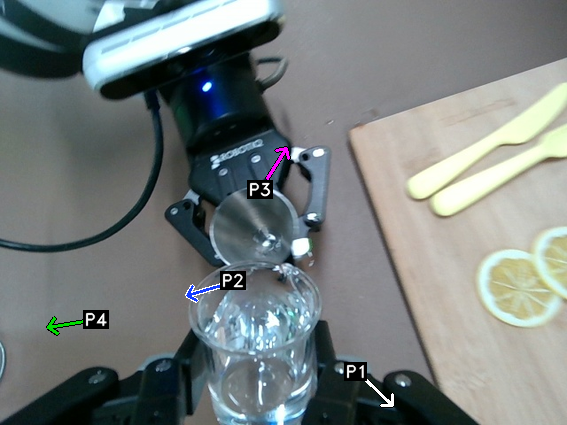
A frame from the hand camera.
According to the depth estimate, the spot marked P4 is 14.0 in from the camera.
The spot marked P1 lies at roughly 4.0 in from the camera.
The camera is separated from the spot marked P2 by 13.3 in.
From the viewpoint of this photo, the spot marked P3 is 8.8 in away.
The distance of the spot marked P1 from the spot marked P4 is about 15.1 in.
